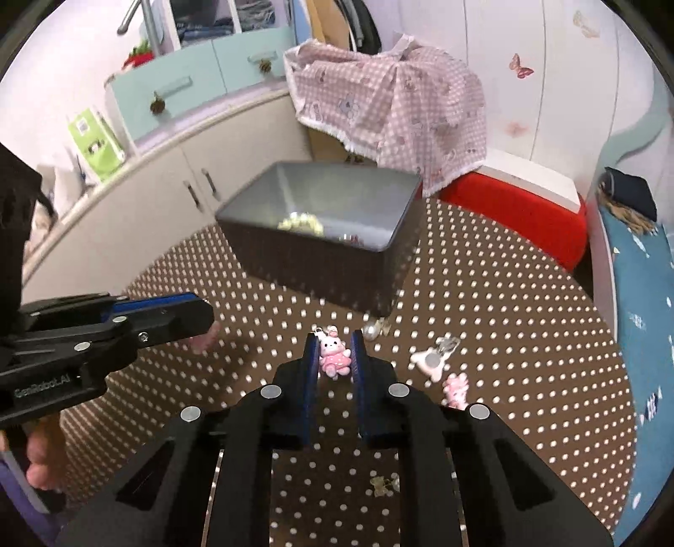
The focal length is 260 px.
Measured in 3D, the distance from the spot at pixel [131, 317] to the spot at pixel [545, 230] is one hundred thirty-one centimetres.
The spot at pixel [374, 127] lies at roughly sixty-seven centimetres from the camera.
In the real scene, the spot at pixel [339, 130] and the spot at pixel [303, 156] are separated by twenty-six centimetres, point to point.
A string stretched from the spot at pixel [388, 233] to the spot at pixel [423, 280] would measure six centimetres.
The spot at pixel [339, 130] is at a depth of seventy-seven centimetres.
